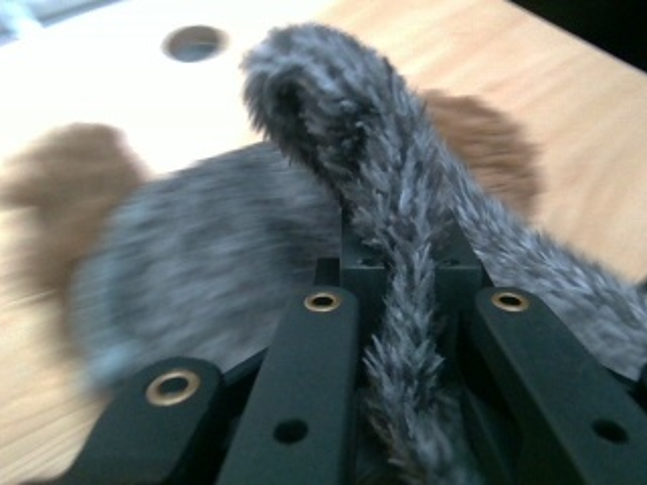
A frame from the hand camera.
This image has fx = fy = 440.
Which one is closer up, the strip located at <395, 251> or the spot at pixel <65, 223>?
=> The strip located at <395, 251>
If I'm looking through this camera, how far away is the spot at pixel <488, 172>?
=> ~274 mm
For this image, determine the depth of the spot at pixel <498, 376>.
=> ~64 mm
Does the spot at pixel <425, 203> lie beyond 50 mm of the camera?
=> Yes
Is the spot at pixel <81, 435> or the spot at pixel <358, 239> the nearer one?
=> The spot at pixel <358, 239>
